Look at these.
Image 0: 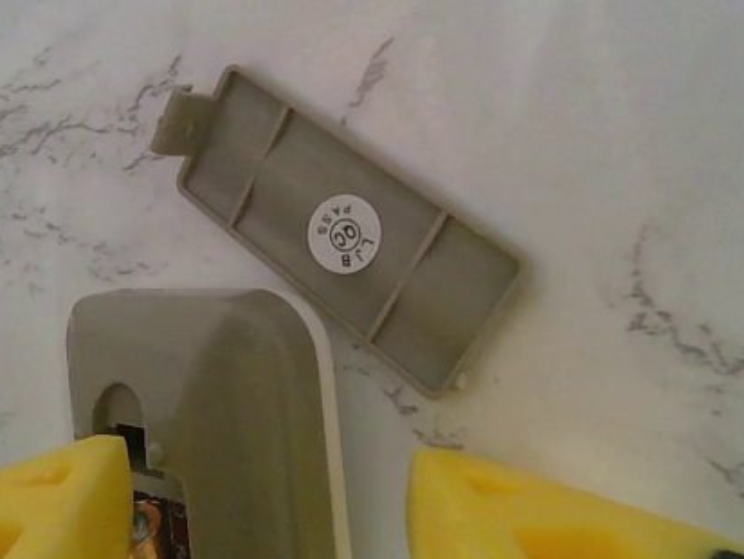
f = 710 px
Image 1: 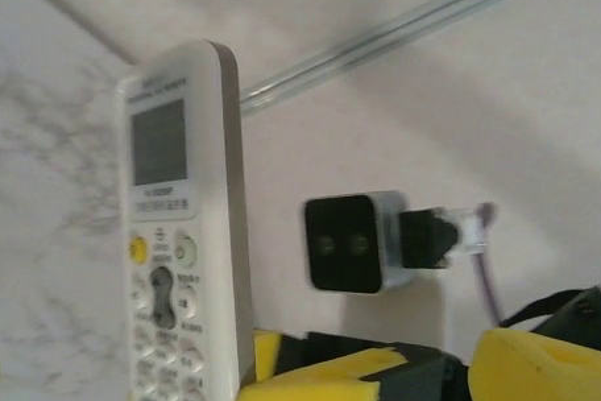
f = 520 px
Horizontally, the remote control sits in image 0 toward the left.
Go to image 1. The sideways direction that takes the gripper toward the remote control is left.
